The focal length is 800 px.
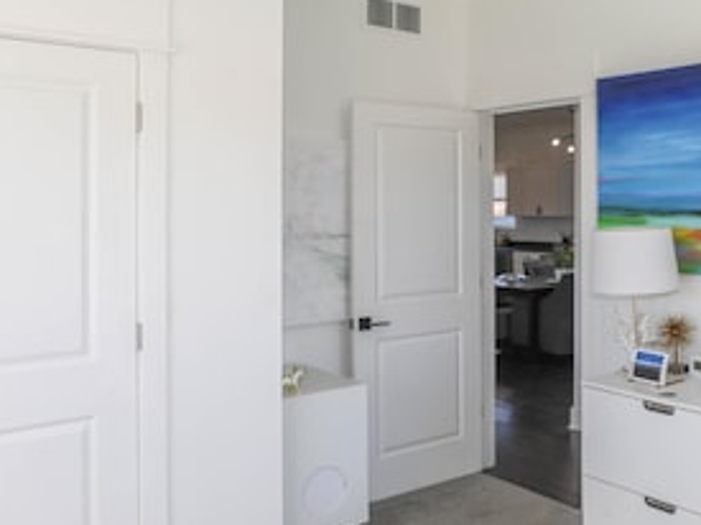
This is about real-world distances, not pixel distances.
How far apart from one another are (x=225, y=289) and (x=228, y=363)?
27cm

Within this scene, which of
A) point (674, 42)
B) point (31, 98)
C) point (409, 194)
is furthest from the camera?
point (409, 194)

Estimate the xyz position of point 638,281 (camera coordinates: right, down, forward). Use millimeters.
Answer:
(1155, 77, 3075)

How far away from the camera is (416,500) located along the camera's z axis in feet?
13.7

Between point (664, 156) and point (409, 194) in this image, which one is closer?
point (664, 156)

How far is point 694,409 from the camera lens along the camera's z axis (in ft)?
9.03

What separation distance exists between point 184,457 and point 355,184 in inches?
63.0

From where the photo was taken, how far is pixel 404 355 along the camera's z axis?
167 inches

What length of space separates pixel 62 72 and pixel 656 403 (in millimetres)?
2354

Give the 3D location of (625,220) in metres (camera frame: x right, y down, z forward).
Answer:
(1.28, -0.20, 3.58)

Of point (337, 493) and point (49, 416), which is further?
point (337, 493)

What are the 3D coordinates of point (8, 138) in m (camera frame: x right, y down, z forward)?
(-1.02, -0.38, 2.79)

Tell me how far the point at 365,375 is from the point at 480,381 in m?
0.76

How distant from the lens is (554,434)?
5104mm

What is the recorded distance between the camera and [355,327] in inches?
161

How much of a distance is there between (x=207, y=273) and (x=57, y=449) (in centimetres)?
74

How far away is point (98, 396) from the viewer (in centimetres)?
294

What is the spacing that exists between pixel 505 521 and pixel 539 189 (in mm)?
5780

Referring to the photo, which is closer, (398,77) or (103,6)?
(103,6)

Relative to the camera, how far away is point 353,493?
355 cm

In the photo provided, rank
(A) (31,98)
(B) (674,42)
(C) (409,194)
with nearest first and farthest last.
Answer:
(A) (31,98), (B) (674,42), (C) (409,194)

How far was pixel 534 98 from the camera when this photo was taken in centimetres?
409

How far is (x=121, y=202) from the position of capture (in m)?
2.94
